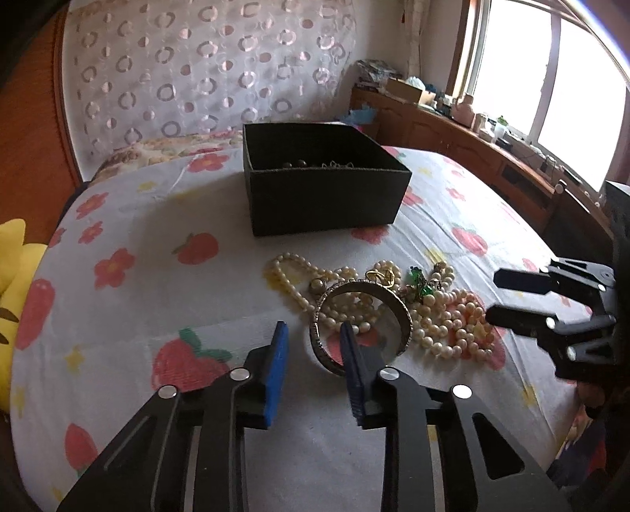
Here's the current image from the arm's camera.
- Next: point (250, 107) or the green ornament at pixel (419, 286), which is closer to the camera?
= green ornament at pixel (419, 286)
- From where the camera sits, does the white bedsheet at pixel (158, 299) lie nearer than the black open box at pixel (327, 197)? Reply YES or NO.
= YES
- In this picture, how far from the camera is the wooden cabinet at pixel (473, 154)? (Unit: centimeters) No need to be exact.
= 106
